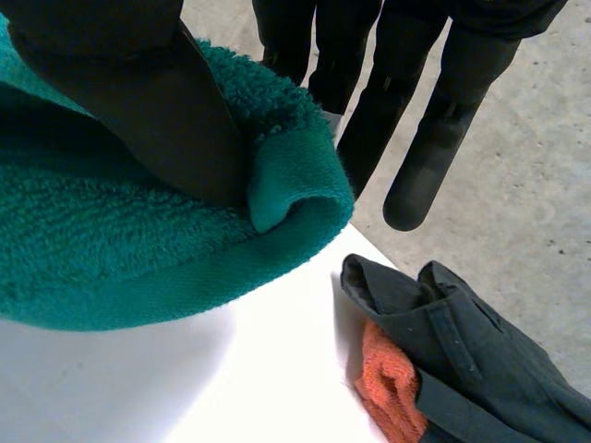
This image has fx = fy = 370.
Input: Which is closer: the spot at pixel <66, 382>, the orange cloth at <392, 389>? Format: JSON
Output: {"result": "spot at pixel <66, 382>"}
Input: Which is closer: the spot at pixel <471, 167>, the dark garment at <471, 351>? Format: JSON
Output: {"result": "dark garment at <471, 351>"}
Input: Which is closer: the spot at pixel <439, 231>, the spot at pixel <515, 386>? Format: JSON
Output: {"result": "spot at pixel <515, 386>"}
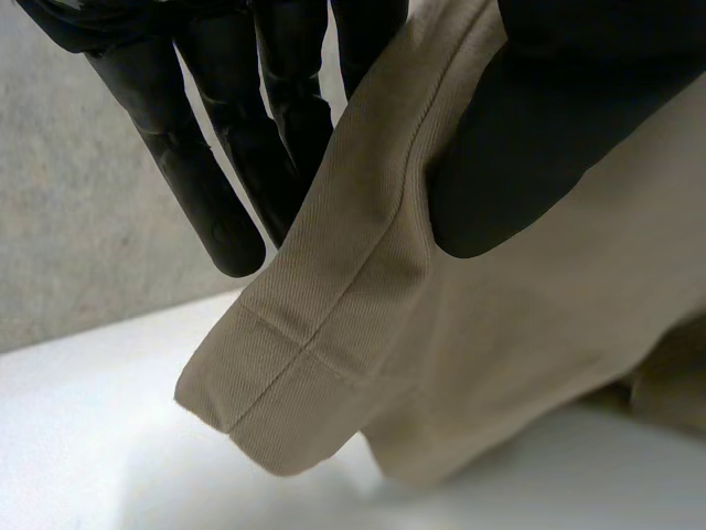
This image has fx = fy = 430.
Input: Which is closer: the spot at pixel <171, 300>, the spot at pixel <158, 427>? Format: JSON
Output: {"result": "spot at pixel <158, 427>"}
Input: Which is closer: the spot at pixel <57, 456>, the spot at pixel <143, 402>? Format: JSON
Output: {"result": "spot at pixel <57, 456>"}
Input: Which is closer: the spot at pixel <158, 388>, the spot at pixel <88, 364>? Format: JSON
Output: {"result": "spot at pixel <158, 388>"}
